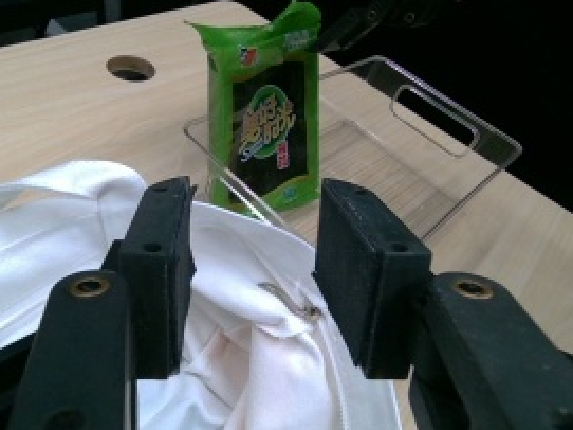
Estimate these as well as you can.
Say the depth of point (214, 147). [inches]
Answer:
approximately 11.9 inches
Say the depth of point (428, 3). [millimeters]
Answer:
approximately 250 millimeters
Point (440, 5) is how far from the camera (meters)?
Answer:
approximately 0.251 meters
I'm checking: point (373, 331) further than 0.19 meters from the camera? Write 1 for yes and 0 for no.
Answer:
0
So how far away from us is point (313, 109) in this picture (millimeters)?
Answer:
approximately 359 millimeters
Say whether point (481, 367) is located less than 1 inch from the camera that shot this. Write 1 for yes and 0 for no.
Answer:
0
